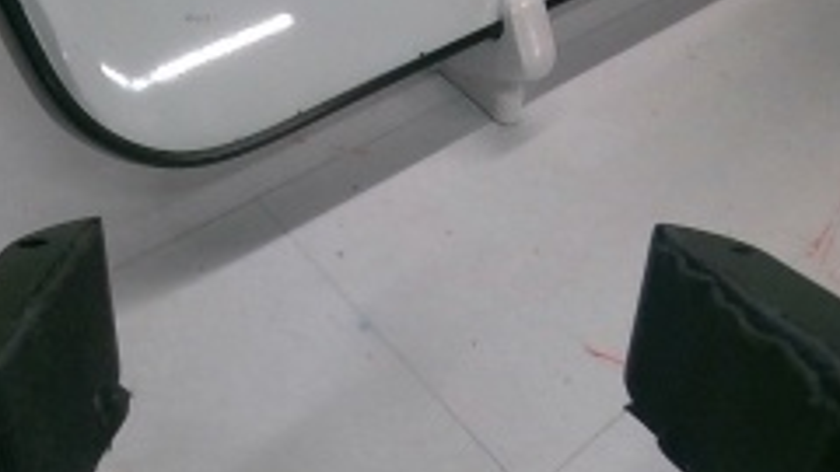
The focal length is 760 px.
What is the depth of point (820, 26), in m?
0.256
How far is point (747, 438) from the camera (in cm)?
8.5
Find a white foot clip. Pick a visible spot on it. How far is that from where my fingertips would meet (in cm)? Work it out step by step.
Where the fingertips would meet: at (362, 310), depth ≈ 10.8 cm
White foot clip: at (505, 61), depth ≈ 19.1 cm
Ahead = object depth − fingertip depth = 19.1 − 10.8 = 8.3 cm
Right of the fingertips ≈ 4.0 cm
Down from the fingertips ≈ -6.6 cm
Total distance = √(ahead² + right² + down²) = √(8.3² + 4.0² + (-6.6)²) = 11.3 cm
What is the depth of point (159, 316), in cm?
16.3
